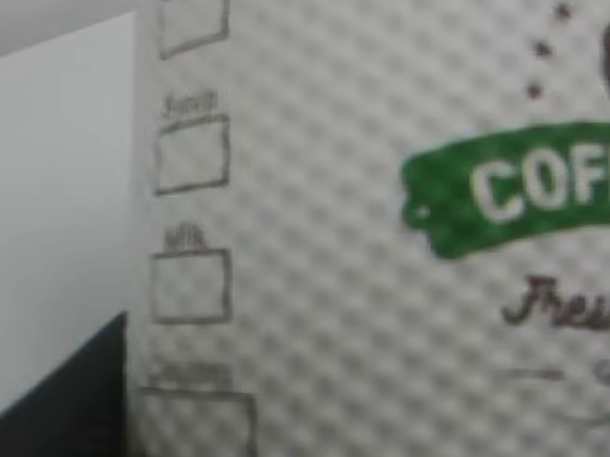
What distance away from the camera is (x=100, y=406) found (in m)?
0.096

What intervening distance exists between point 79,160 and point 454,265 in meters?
0.179

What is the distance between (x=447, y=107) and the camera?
7.3 cm

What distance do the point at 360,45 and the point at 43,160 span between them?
179mm

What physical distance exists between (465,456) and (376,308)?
0.015m

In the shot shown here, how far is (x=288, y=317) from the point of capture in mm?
77

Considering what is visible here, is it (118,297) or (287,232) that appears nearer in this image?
(287,232)

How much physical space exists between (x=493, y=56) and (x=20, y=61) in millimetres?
232

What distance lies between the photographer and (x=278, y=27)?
7.6 centimetres

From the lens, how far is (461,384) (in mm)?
75

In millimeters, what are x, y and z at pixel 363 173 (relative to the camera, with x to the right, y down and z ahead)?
(5, -5, 74)

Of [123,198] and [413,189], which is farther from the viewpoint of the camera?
[123,198]

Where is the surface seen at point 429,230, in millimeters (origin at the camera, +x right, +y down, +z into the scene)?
(11, 0, 74)

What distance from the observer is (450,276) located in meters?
0.074

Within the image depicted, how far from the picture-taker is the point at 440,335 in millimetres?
74

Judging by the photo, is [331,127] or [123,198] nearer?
[331,127]

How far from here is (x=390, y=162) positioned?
0.241 ft

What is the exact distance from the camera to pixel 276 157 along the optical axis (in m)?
0.076

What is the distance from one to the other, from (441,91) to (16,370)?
135 millimetres

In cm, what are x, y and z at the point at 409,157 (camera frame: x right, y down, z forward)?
(0.9, -0.6, 7.3)

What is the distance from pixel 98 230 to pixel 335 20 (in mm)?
152
